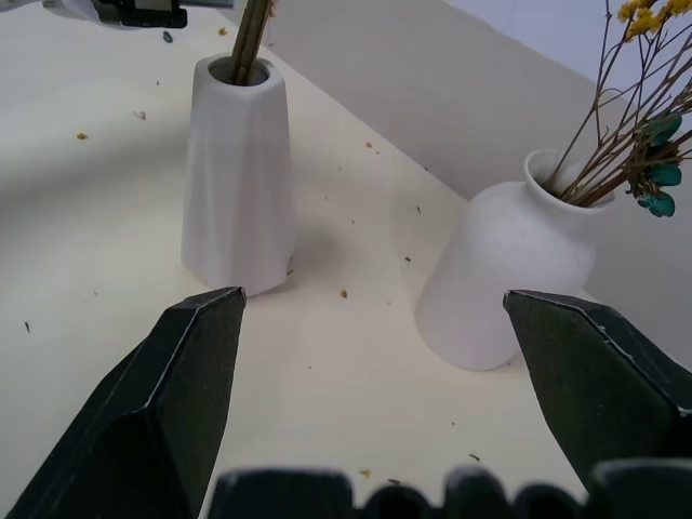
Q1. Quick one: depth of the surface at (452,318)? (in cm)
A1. Maybe 27.4 cm.

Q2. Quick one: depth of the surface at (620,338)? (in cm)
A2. Maybe 6.9 cm.

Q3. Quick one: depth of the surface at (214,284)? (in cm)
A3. Maybe 28.6 cm.

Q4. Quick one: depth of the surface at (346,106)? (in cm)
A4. Maybe 52.6 cm.

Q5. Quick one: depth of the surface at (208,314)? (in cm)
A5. Maybe 7.9 cm.

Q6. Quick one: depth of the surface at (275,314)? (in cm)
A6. Maybe 29.7 cm.

